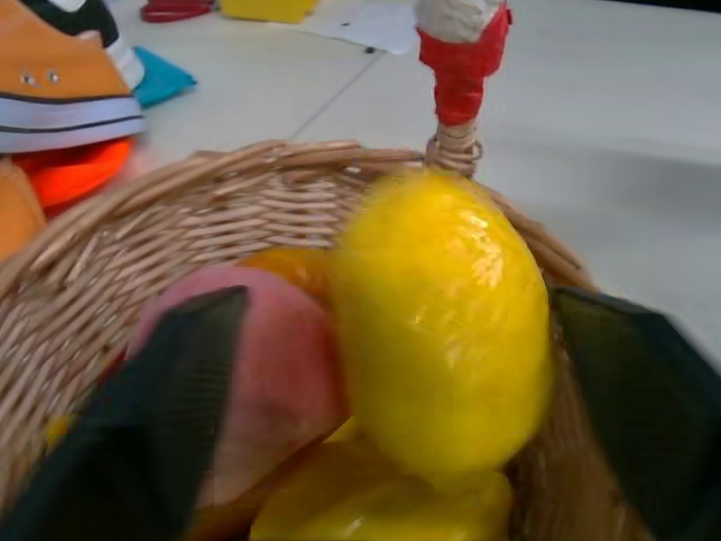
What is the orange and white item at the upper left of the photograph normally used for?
It is normally worn on the foot to protect it while walking.
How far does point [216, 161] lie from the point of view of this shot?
Relative to the camera, point [216, 161] sits at a depth of 0.174 m.
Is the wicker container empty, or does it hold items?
It holds items.
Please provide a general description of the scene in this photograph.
A wicker basket containing yellow and pink fruit-like objects stands on a pale surface, with two dark, blurred gripper fingers on either side of a yellow item. An orange and white shoe and several other colourful objects lie in the background. A red and white wrapping is visible on an upright part at the rim of the basket.
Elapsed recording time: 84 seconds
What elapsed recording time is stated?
84 seconds
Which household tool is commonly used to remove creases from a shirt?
A clothes iron
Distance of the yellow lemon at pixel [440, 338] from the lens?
The estimated depth of the yellow lemon at pixel [440, 338] from the camera is 0.084 m.
